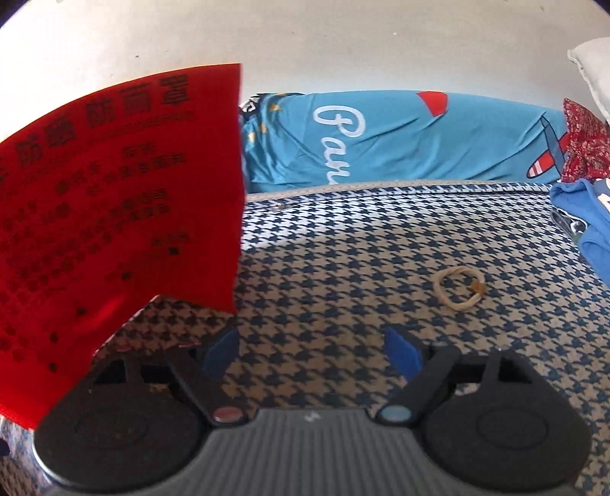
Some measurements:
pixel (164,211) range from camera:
0.245m.
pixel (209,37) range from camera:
0.391m.
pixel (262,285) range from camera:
0.308m.
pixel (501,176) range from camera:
0.427m.
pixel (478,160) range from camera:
0.423m.
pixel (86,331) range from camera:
0.233m.
